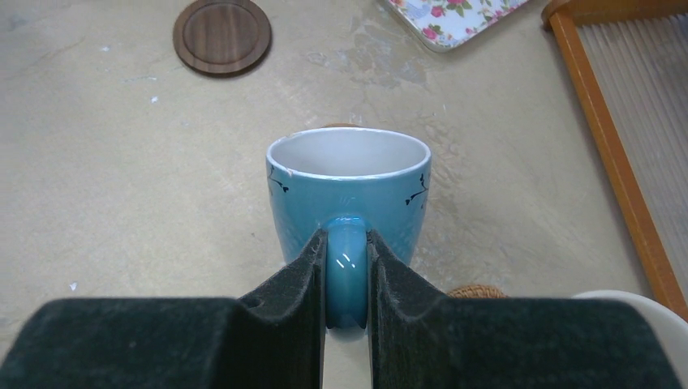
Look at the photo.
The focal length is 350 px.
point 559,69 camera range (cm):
34.8
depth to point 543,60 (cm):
35.0
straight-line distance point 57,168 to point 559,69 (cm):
46.7
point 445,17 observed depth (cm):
35.1
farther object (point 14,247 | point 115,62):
point 115,62
